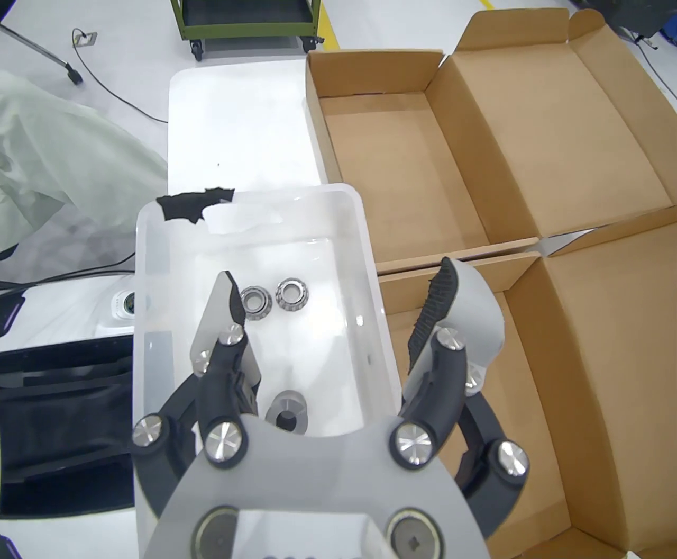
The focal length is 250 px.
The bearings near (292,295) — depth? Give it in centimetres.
29.7 centimetres.
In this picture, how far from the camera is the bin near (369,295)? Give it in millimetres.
217 millimetres.
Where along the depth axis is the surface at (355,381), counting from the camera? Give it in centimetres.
27.9 centimetres.
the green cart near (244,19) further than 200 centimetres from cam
No.
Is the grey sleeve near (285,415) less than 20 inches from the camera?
Yes.
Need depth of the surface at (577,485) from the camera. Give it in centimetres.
24.3 centimetres.
